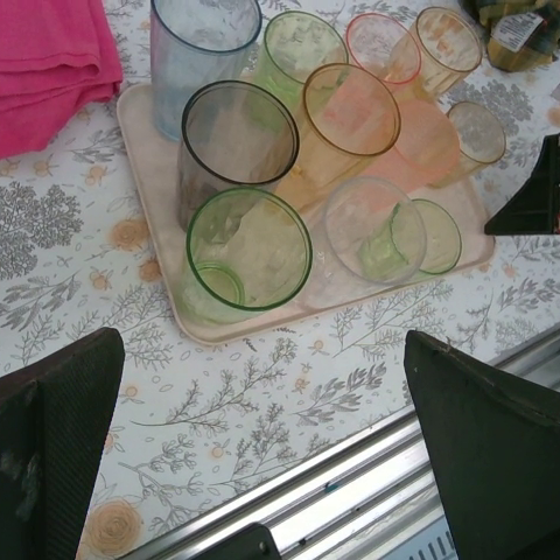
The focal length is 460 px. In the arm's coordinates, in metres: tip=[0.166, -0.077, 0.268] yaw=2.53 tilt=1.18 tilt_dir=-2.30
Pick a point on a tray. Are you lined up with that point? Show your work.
Tray: at (152, 154)
Going straight down, the gripper lands at: (179, 388)
Offset right in the image ≈ -0.040 m
Offset up in the image ≈ 0.220 m
Image right, in the arm's axes = (cos(yaw), sin(yaw)) = (cos(2.53), sin(2.53)) = (-0.819, 0.574)
Image up, in the arm's axes = (-sin(yaw), cos(yaw)) = (-0.574, -0.819)
Move = offset right * image right + offset up * image up = -0.040 * (-0.819, 0.574) + 0.220 * (-0.574, -0.819) = (-0.094, -0.203) m
Goal = tip + move = (0.166, -0.077) + (-0.094, -0.203) = (0.072, -0.280) m
Length of the move = sqrt((-0.094)^2 + (-0.203)^2) = 0.224 m
Lined up (within 0.02 m)? 0.224 >= 0.02, so no
